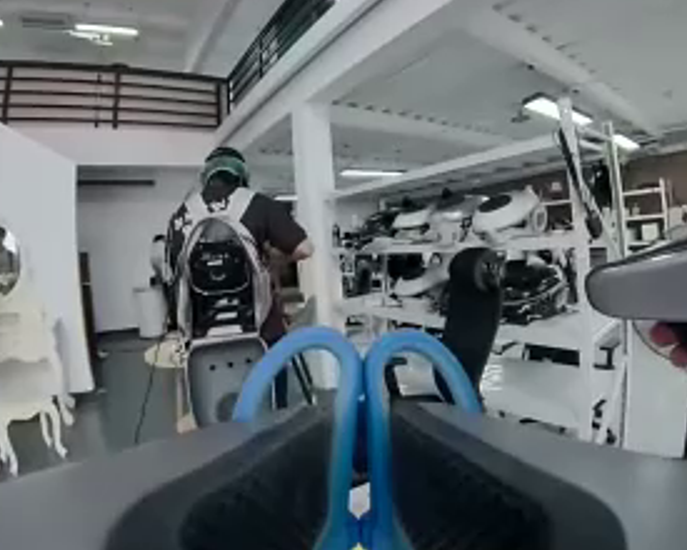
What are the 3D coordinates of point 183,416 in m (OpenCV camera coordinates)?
(-0.912, 0.823, 2.067)

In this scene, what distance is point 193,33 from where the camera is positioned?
20.591 ft

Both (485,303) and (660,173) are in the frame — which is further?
(660,173)

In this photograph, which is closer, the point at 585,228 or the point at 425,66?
the point at 585,228

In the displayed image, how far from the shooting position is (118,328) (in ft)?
16.872

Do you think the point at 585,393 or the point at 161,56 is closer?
the point at 585,393

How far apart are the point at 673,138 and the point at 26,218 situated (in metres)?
8.536

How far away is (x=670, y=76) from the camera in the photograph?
2.837 m

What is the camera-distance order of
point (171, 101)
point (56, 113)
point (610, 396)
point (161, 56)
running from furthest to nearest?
point (161, 56) > point (171, 101) > point (56, 113) > point (610, 396)

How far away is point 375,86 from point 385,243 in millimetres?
1787

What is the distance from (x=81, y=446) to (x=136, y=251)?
357.4cm

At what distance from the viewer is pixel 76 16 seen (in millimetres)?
5332

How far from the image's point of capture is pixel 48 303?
270.5 centimetres

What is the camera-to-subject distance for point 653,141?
4.987 metres

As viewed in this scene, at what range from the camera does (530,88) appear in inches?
130.71

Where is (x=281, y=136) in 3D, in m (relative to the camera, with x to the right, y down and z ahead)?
(-0.708, -1.528, 3.975)

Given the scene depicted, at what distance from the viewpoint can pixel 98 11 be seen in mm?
5515

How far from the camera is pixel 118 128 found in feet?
13.622

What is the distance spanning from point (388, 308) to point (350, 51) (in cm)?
173.3

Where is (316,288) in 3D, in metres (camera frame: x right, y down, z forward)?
(-0.218, 0.112, 2.997)

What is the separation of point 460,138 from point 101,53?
745.0cm

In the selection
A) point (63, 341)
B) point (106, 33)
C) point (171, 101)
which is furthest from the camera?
point (106, 33)

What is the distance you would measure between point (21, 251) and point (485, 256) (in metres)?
3.355
